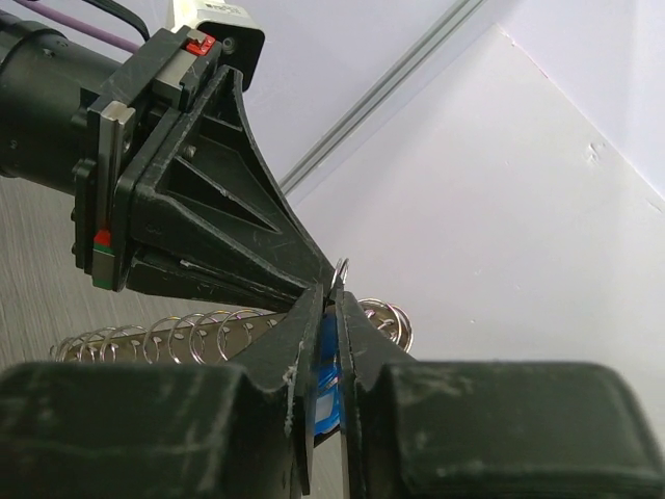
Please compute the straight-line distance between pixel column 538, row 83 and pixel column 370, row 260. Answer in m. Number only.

0.448

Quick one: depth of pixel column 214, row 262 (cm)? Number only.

13.8

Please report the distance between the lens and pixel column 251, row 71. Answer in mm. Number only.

230

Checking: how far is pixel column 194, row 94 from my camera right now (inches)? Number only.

6.1

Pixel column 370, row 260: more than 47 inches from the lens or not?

No

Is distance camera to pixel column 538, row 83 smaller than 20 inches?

No

